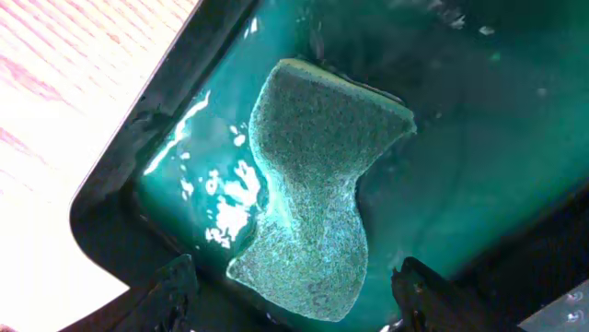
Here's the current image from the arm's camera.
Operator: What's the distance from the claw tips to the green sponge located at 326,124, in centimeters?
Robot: 6.1cm from the fingertips.
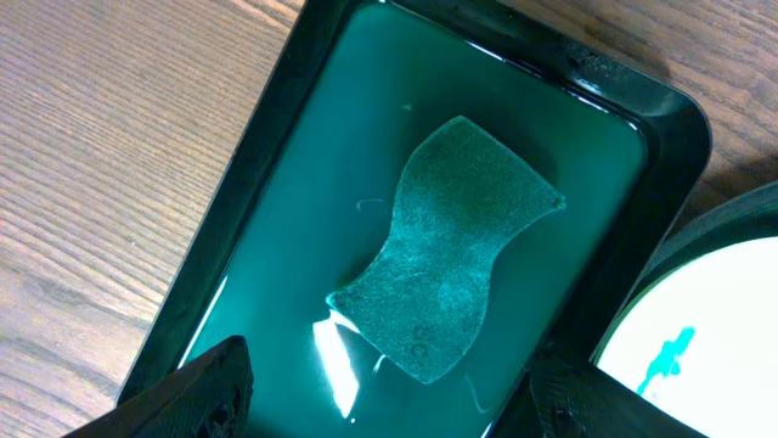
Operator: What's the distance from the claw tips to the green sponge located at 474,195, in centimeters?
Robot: 11.1cm from the fingertips.
